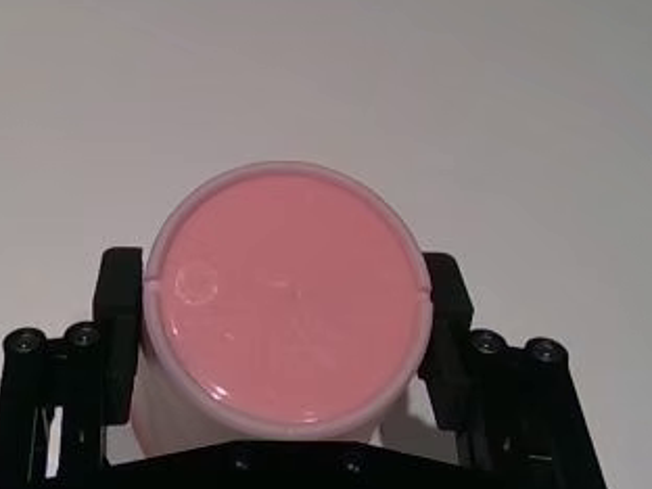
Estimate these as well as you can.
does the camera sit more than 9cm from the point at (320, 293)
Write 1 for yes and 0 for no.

1

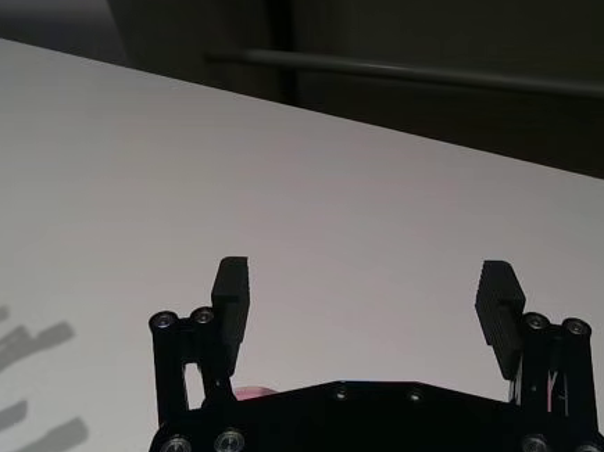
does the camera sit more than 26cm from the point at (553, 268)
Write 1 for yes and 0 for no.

1

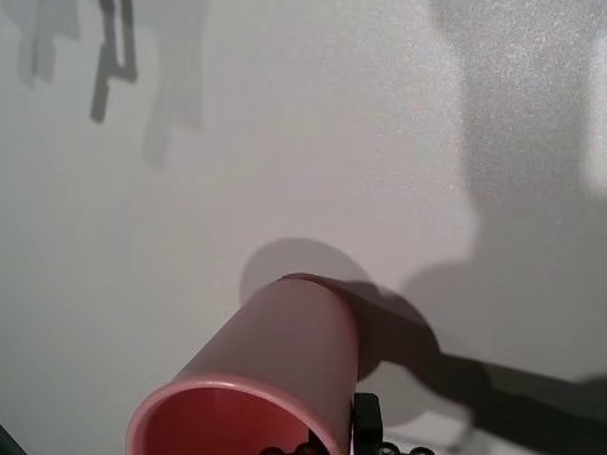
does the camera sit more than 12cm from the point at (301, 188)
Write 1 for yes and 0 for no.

1

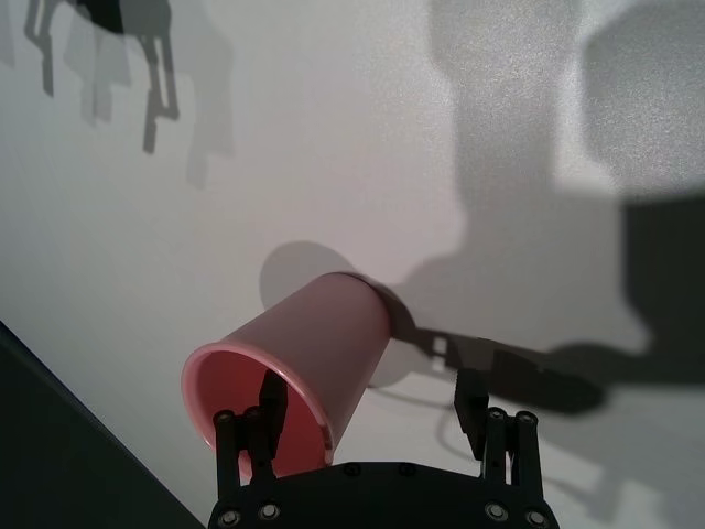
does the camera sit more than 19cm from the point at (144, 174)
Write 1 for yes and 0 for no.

1

